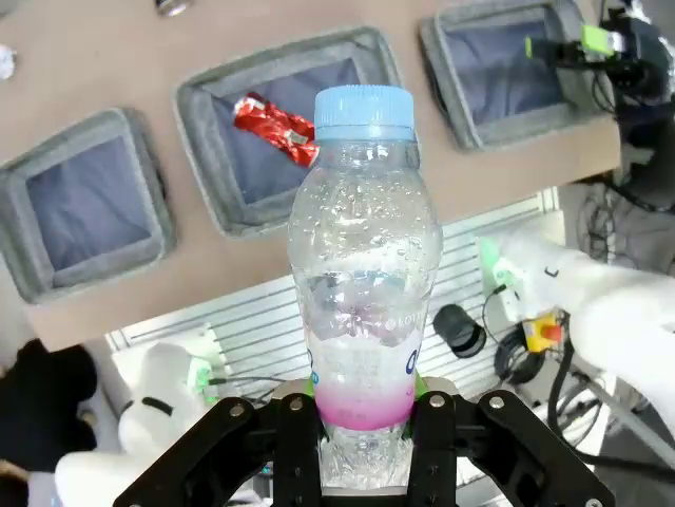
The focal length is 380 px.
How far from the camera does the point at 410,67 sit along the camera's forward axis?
521 mm

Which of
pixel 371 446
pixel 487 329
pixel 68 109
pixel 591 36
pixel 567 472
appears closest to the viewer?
pixel 567 472

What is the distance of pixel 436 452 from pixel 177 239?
0.530 m

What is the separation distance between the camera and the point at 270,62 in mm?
472

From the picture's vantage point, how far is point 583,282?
57.0cm

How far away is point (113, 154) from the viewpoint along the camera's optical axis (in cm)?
47.7

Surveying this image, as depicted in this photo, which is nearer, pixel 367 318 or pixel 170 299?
pixel 367 318

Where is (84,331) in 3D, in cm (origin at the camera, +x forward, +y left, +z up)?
(55.2, 45.0, -12.5)

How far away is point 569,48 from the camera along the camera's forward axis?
1.074ft

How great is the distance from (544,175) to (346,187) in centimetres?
64.6

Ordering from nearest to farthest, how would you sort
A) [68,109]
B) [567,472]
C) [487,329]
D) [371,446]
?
[567,472]
[371,446]
[68,109]
[487,329]

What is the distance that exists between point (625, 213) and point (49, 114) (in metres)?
2.428

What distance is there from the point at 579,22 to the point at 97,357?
200.6cm

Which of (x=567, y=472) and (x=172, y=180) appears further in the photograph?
(x=172, y=180)

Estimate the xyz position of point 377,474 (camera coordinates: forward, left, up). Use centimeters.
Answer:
(11.2, -1.1, -7.1)

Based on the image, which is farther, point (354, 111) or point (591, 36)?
point (591, 36)

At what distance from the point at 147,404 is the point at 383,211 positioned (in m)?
0.630

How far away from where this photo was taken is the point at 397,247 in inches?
3.67

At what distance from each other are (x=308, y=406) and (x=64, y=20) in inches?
26.15

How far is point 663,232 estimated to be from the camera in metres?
1.886

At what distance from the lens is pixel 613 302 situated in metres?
0.466

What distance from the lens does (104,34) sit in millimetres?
422

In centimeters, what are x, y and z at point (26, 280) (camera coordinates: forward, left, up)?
(45.7, 50.1, -3.3)
